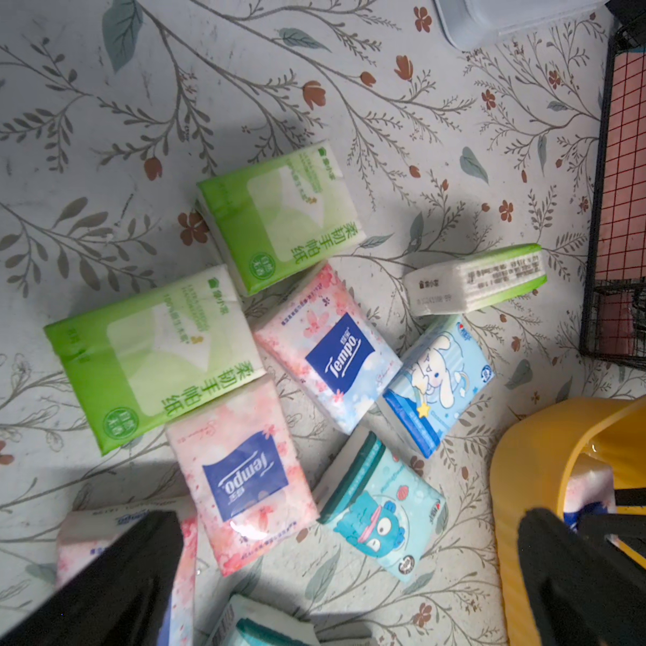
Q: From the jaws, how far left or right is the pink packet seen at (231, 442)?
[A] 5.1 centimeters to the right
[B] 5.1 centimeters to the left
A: B
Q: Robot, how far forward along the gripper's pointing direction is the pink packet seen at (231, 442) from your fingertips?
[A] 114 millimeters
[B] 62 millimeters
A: B
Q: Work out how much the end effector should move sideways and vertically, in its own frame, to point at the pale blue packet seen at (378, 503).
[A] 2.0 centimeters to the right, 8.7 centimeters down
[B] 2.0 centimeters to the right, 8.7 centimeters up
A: A
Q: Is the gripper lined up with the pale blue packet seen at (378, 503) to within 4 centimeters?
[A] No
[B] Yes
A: A
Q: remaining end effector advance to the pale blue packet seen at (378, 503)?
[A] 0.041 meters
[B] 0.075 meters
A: B
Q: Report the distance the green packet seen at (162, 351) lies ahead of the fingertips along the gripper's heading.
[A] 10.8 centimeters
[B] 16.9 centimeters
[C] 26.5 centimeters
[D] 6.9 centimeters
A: D
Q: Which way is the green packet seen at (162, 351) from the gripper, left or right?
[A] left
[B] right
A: A
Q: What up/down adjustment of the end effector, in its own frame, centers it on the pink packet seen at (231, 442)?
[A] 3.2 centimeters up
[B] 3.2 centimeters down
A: B
